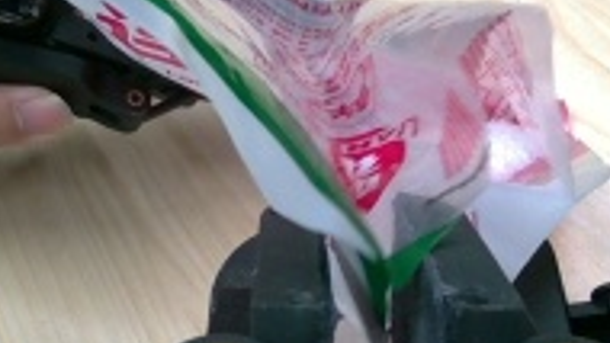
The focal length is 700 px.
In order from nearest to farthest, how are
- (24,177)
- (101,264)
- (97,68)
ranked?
(97,68) < (101,264) < (24,177)

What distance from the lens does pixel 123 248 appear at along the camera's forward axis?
273 millimetres

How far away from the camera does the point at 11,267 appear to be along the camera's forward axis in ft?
0.92

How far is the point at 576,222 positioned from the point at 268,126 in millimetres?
171

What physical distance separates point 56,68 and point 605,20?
213mm

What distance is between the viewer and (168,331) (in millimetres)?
245

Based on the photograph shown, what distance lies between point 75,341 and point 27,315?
0.086 ft

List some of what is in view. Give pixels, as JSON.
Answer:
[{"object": "bag", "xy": [374, 113]}]

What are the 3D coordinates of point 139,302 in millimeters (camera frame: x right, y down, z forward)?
(-61, 49, 255)

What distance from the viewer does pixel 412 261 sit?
9.6 centimetres

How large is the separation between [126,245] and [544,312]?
0.618 feet

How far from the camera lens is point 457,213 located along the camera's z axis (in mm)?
107

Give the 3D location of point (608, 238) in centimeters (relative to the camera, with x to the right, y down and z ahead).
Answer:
(10.0, 2.2, 22.9)

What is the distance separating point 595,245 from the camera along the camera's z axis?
0.23 meters

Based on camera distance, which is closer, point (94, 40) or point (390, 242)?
point (390, 242)

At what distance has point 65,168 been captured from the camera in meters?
0.31

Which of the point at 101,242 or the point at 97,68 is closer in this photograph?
the point at 97,68

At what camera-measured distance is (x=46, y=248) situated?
0.924ft
